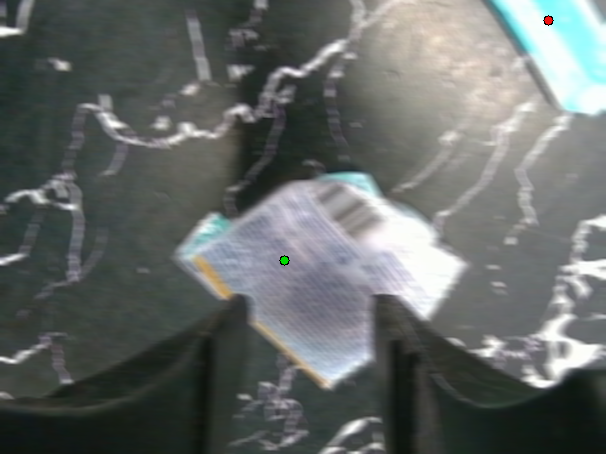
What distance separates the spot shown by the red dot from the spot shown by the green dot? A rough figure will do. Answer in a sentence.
They're about 105 millimetres apart.
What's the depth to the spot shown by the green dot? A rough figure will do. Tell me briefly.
Estimated at 156 millimetres.
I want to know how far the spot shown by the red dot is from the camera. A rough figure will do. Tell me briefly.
132 millimetres or so.
